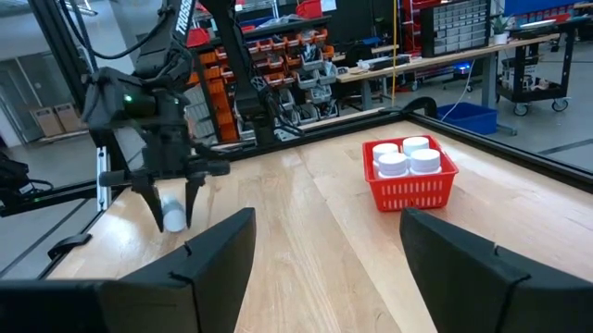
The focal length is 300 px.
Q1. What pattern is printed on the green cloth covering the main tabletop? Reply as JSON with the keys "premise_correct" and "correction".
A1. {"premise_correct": false, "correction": "There is no green cloth; the tabletop is bare, light-coloured wood."}

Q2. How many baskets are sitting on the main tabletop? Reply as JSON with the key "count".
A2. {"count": 1}

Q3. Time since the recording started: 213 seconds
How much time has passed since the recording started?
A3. 213 seconds

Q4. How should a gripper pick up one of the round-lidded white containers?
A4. Grip gently around its sides

Q5. How far apart are the fingertips and the small white cylinder located at (171,215)? Answer in a sentence.
A5. The small white cylinder located at (171,215) is located 0.41 m from the end effector's fingertips.

